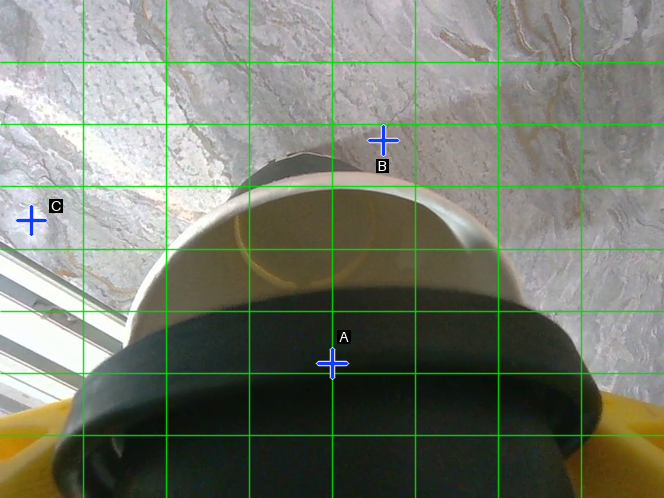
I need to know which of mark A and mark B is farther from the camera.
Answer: mark B
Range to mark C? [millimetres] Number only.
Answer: 174
